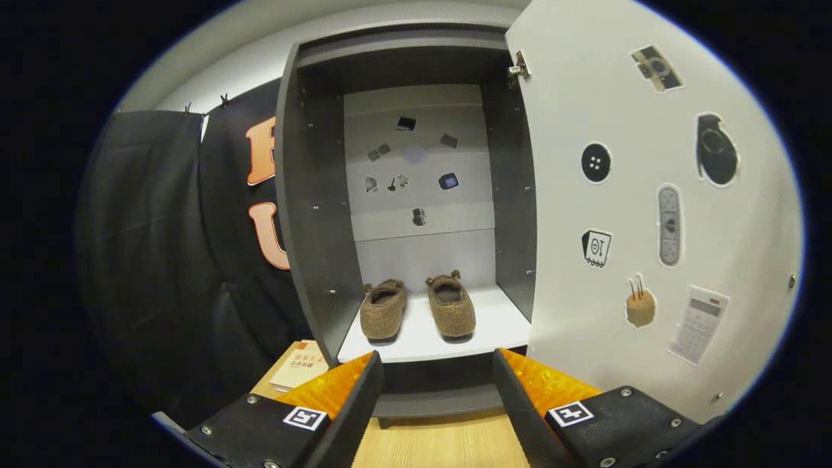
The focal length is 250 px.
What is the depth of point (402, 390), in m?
0.472
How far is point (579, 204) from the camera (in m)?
0.229
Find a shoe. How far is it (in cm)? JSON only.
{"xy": [453, 312], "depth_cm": 39.1}
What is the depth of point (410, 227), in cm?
58.2
